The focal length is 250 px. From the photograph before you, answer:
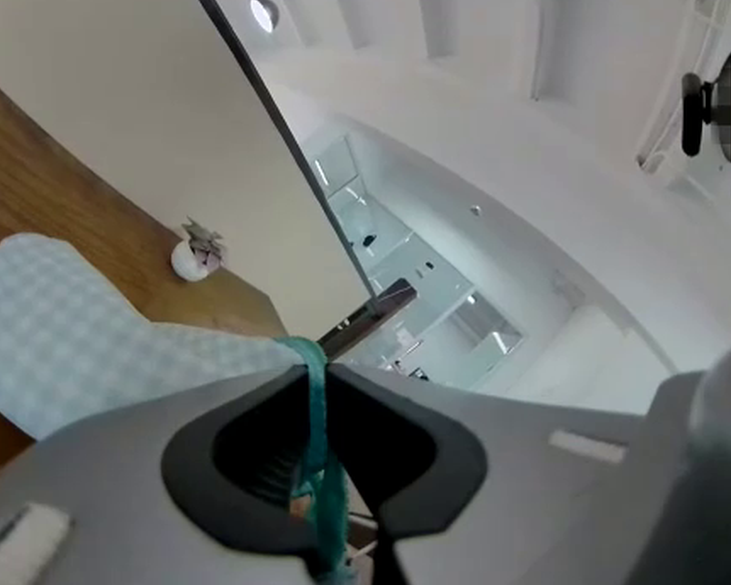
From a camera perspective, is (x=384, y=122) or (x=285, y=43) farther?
(x=285, y=43)

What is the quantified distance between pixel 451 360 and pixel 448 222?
1.885 meters

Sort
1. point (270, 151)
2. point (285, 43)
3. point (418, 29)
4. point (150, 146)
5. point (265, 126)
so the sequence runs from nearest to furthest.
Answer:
point (150, 146), point (265, 126), point (270, 151), point (418, 29), point (285, 43)

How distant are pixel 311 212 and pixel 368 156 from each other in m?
3.683

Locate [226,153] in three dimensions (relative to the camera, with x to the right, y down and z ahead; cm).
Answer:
(-21.0, -21.1, 31.6)

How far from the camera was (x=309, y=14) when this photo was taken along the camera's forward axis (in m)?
2.381

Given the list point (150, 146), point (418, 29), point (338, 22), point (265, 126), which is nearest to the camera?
point (150, 146)

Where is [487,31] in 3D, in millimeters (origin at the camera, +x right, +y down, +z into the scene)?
(1418, -2544, 1739)

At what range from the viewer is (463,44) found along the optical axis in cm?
208.1

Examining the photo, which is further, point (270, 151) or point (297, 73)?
point (297, 73)

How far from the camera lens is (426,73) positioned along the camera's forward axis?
233.5cm

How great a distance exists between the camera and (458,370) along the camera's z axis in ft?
11.082

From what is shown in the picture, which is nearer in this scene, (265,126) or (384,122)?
(265,126)

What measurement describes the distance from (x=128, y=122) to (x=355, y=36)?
14.103 feet

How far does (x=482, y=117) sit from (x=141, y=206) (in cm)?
267.3

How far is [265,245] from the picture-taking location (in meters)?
0.520

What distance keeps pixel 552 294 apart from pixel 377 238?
252.6 cm

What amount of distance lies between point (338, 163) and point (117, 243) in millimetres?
3878

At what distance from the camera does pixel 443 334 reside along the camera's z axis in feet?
11.928

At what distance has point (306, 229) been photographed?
0.569 metres

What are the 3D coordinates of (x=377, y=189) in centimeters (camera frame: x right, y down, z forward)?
(23.1, -168.5, 400.1)

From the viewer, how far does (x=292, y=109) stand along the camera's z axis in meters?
2.982

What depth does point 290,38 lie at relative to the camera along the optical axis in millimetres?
2794
